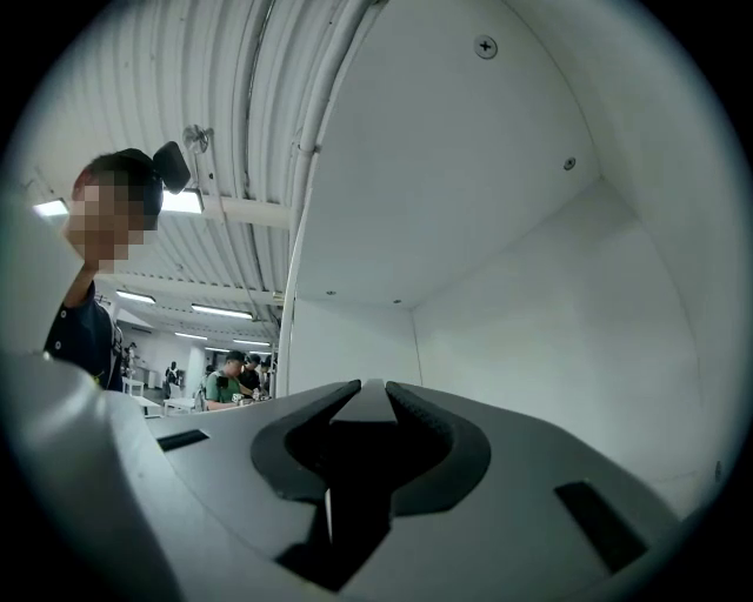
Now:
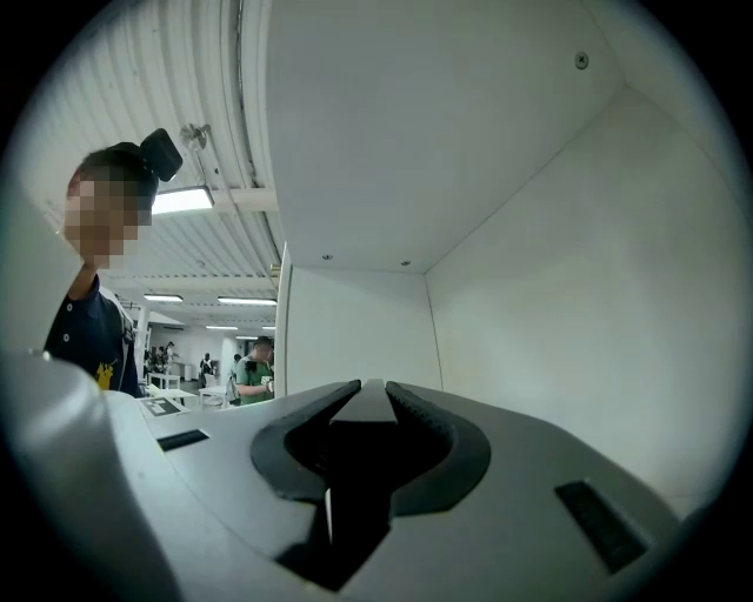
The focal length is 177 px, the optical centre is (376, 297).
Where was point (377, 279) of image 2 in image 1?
[371, 314]
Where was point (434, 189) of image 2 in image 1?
[432, 255]
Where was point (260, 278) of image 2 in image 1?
[237, 289]
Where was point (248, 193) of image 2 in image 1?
[239, 203]
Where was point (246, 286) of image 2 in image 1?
[222, 296]
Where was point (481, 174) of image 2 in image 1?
[469, 247]
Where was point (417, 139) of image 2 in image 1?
[428, 223]
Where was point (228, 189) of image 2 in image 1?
[219, 196]
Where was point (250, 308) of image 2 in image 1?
[222, 319]
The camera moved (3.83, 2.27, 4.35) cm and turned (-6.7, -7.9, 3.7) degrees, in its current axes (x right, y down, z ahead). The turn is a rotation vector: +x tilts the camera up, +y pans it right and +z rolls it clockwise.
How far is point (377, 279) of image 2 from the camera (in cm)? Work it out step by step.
Match in image 1: (371, 314)
Lens distortion: small
Corrected for the turn = (371, 314) rotated by (6.7, 7.9, -3.7) degrees = (396, 293)
Parallax in x = 396 − 377 = 19 px
Pixels from centre = 396 − 376 = 20 px
Depth = (focal length × move right − pixels from centre × move ahead) ÷ parallax = (177 × 3.83 − 20 × 4.35) ÷ 19 = (677.91 − 87) ÷ 19 = 590.91 ÷ 19 = 31.1 cm
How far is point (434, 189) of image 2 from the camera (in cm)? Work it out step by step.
Match in image 1: (432, 255)
Lens distortion: too large to triangulate
Depth by eye ≈ 15.3 cm
